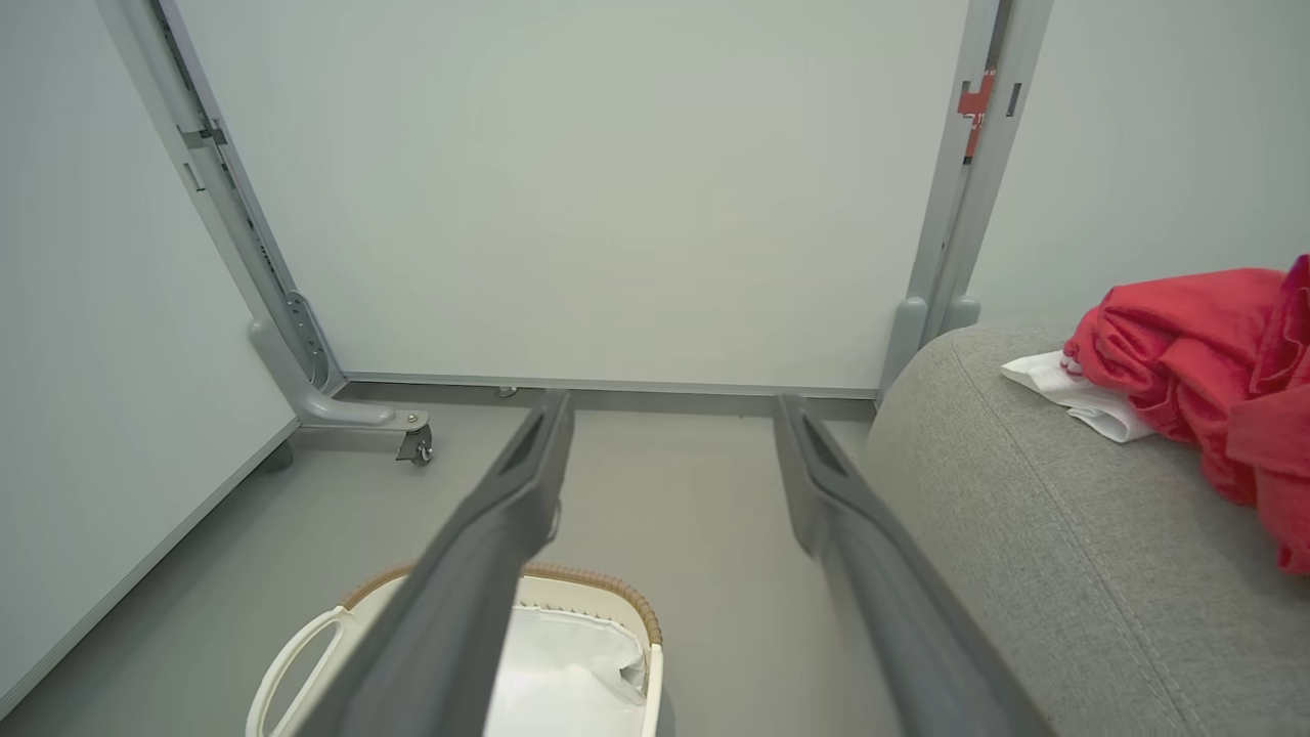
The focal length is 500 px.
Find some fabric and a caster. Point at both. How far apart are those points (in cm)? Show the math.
Fabric: at (1098, 405), depth ≈ 30.7 cm
Caster: at (416, 446), depth ≈ 84.5 cm
Difference across the image ≈ 68.7 cm
Depth difference = 84.5 − 30.7 = 53.8 cm
Distance = √(difference across the image² + depth difference²) = √(68.7² + 53.8²) = 87.3 cm
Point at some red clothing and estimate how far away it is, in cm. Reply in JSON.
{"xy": [1189, 341], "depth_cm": 26.0}
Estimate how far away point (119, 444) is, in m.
0.58
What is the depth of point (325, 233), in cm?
81.3
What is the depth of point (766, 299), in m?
0.76
